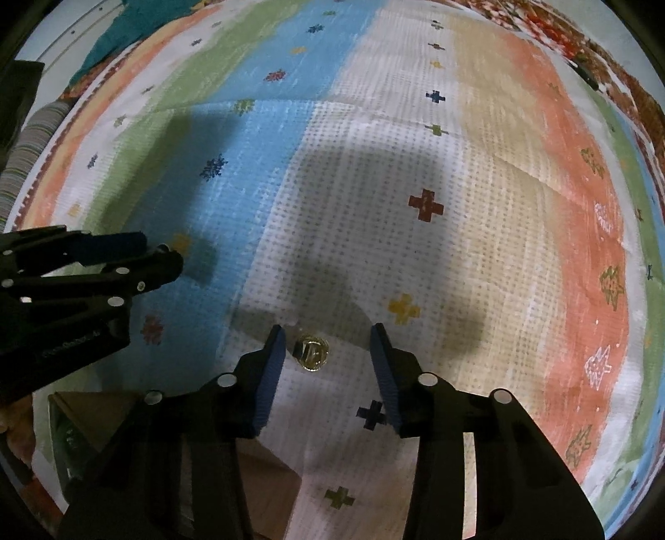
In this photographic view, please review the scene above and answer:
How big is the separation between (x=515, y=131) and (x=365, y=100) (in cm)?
12.7

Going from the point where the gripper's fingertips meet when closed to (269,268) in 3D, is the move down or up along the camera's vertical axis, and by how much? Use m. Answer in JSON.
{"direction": "up", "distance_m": 0.038}

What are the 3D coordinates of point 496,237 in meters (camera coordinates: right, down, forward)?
(0.096, -0.020, 0.126)

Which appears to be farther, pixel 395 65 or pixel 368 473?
pixel 395 65

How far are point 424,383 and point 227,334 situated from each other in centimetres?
10.2

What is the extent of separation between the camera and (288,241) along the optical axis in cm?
13.5

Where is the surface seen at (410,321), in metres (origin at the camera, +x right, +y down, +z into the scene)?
(0.039, 0.024, 0.120)

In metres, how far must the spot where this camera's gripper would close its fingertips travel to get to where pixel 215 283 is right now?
0.073

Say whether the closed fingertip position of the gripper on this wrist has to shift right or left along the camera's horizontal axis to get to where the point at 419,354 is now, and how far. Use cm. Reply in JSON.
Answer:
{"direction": "right", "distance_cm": 4.2}

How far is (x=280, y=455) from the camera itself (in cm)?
11.0

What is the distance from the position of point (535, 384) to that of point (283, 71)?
309mm

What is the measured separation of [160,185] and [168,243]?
52 mm

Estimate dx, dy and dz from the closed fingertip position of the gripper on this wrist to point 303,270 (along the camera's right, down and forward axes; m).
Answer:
(-0.015, -0.037, 0.001)

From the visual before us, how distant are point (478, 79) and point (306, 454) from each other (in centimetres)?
32.7

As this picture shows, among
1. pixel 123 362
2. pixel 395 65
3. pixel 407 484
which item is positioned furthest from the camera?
pixel 395 65

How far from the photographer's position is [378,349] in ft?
0.330

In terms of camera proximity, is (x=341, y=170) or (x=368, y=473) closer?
(x=368, y=473)

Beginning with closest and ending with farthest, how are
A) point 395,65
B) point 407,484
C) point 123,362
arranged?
point 407,484
point 123,362
point 395,65

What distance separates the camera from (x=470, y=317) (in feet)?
0.389

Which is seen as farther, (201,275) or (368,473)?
(201,275)

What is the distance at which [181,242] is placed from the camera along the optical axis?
143 mm

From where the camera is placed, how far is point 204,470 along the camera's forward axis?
0.041 metres

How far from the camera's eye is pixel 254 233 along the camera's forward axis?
0.451 ft

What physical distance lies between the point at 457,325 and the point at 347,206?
0.086 metres

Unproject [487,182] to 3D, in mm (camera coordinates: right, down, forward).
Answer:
(99, -56, 133)

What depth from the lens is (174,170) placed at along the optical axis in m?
0.156

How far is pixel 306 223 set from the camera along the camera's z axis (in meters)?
0.136
